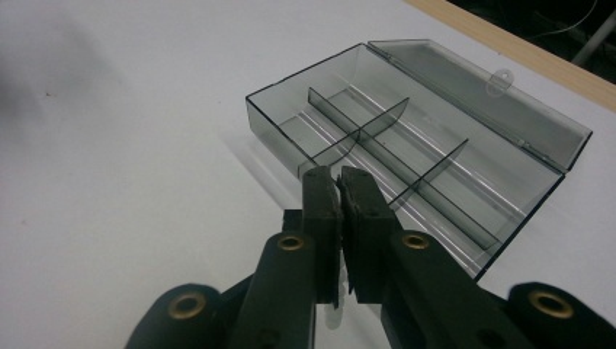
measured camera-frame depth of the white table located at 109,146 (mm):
251
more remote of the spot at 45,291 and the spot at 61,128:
spot at 61,128
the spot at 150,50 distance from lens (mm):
328
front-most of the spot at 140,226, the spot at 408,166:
spot at 140,226
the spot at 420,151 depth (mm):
261
